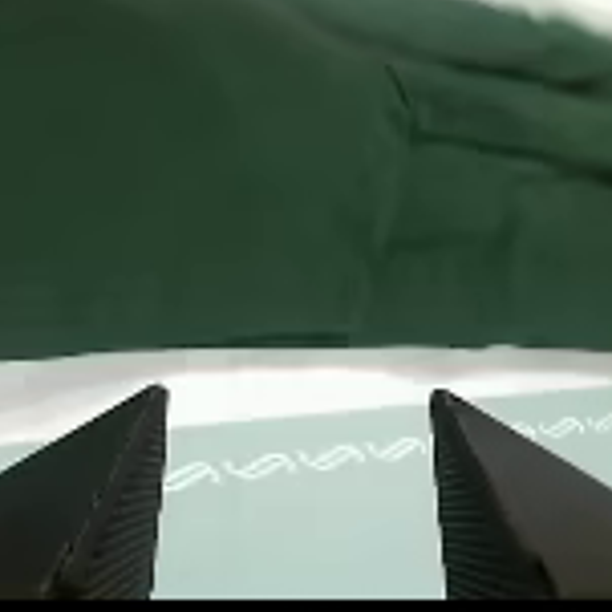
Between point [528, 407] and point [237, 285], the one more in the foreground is point [237, 285].
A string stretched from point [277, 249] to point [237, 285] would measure 2 centimeters.
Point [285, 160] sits 37 centimeters from the camera.
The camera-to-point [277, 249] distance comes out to 37 centimeters.
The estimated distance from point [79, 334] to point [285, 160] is 10 centimeters.
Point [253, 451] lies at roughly 38 centimeters from the camera.
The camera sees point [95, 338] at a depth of 34 centimeters.
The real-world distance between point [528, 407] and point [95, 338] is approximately 22 centimeters.
